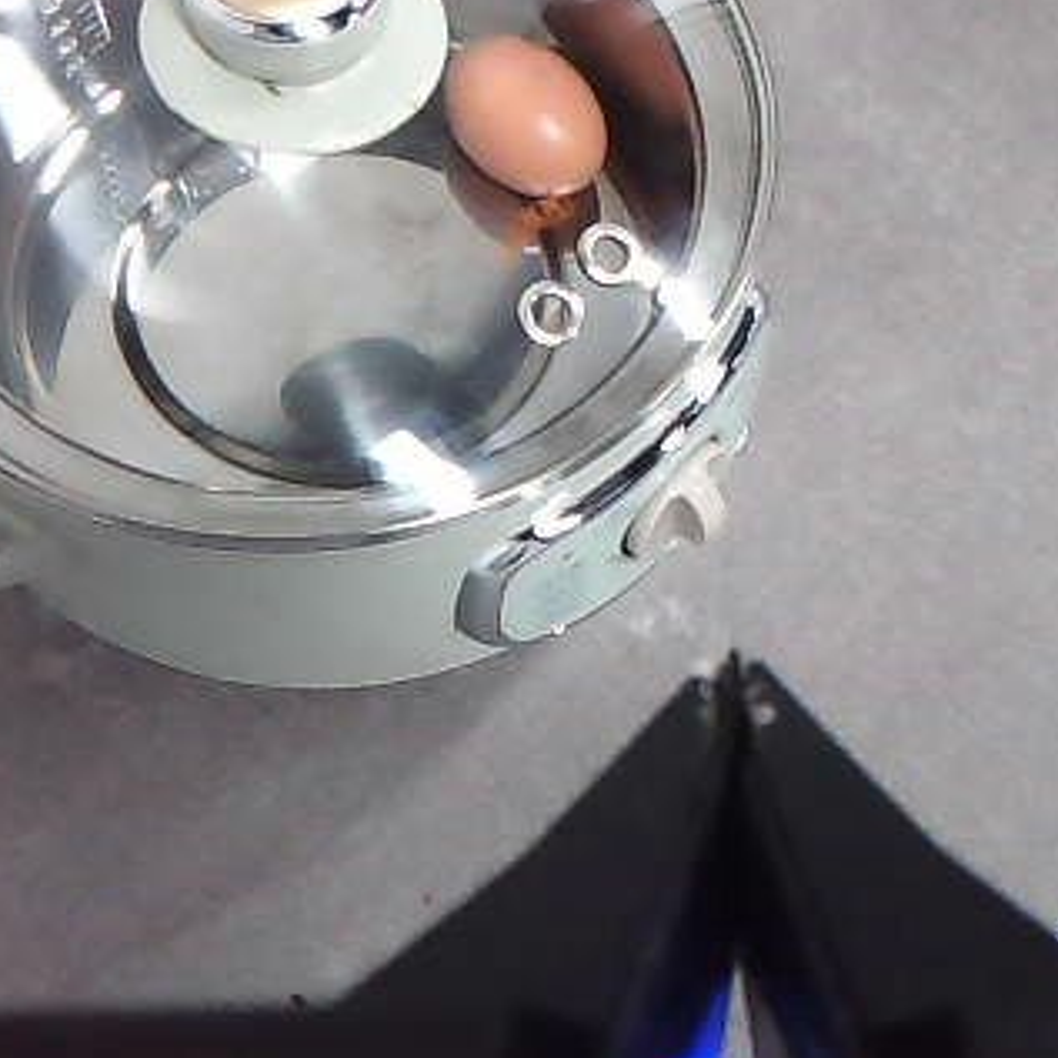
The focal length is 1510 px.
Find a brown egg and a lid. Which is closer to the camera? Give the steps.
Brown egg: at (525, 115), depth ≈ 44.4 cm
Lid: at (282, 125), depth ≈ 35.7 cm
Compare the depths: 35.7 < 44.4
Closer to the camera: lid
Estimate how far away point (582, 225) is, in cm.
46.3
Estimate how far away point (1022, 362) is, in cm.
55.1
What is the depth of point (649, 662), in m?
0.487
